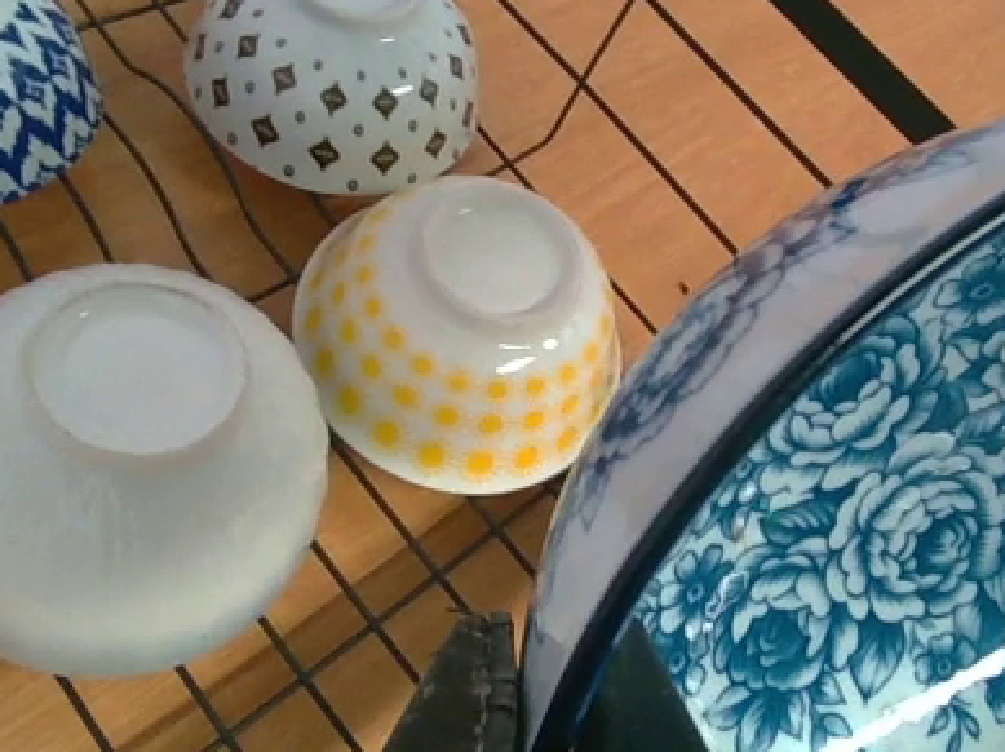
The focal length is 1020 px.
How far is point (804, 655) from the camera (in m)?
0.127
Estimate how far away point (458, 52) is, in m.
0.384
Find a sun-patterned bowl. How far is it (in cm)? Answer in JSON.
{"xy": [453, 308], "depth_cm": 31.1}
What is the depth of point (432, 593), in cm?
33.9
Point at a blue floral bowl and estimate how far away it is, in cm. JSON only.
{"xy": [998, 595], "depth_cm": 12.9}
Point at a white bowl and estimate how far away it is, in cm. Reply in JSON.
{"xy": [109, 463], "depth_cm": 24.0}
